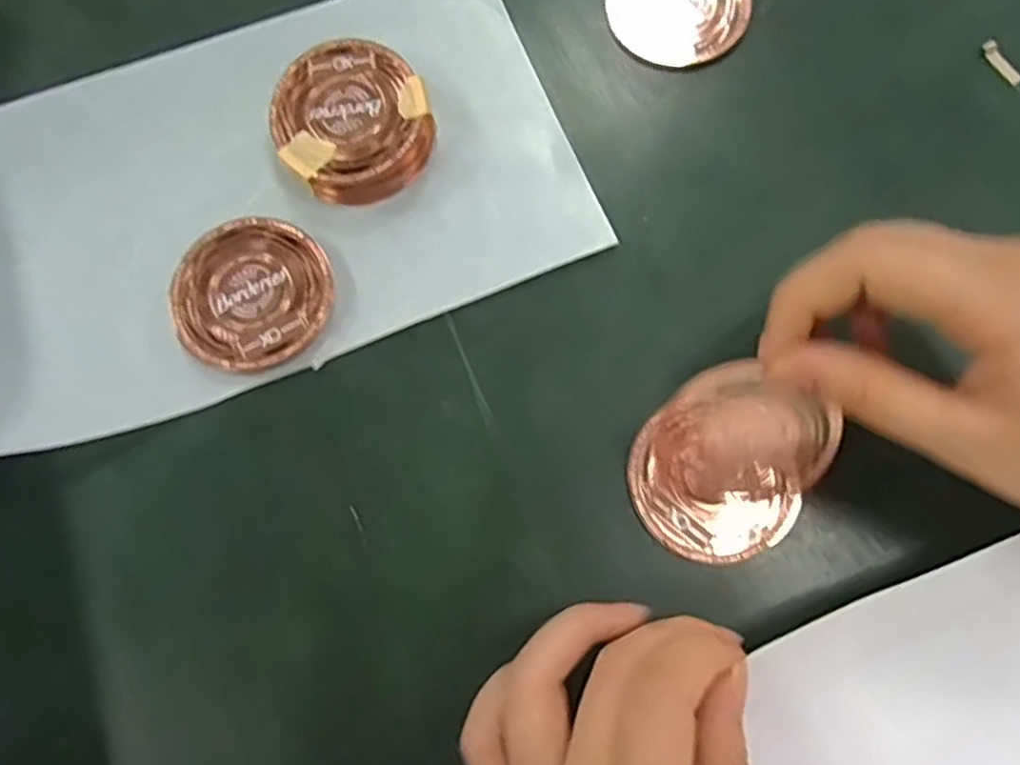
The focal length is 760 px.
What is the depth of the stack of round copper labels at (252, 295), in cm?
29.0
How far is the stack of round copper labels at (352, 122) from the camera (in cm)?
30.5
